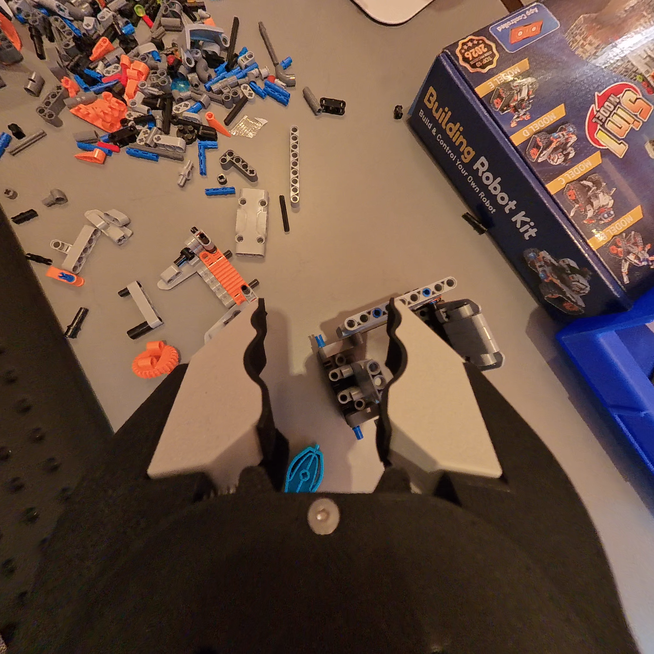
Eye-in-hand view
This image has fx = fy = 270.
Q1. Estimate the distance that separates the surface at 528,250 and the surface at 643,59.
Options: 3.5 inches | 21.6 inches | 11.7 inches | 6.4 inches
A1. 6.4 inches

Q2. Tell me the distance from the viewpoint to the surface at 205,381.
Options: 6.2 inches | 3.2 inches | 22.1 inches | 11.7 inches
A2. 3.2 inches

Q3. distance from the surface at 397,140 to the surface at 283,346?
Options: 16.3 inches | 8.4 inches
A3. 8.4 inches

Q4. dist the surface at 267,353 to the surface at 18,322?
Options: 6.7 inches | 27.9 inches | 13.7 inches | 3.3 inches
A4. 6.7 inches

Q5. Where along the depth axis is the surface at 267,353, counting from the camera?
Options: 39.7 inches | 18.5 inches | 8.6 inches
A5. 8.6 inches

